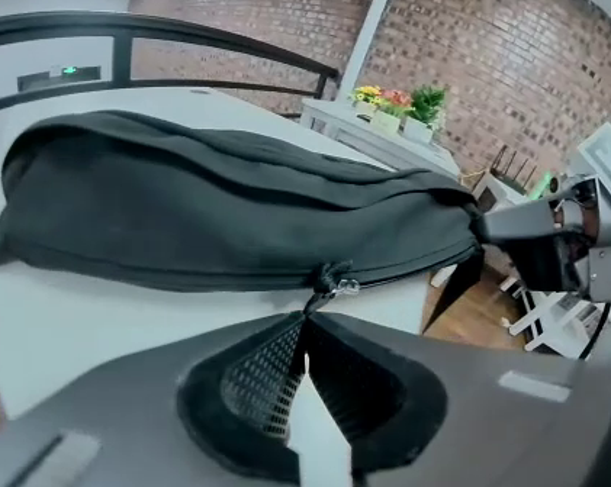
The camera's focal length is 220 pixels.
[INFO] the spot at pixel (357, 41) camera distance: 113.9 cm.
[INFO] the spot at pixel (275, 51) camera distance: 86.8 cm.
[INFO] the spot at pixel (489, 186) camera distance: 112.3 cm.
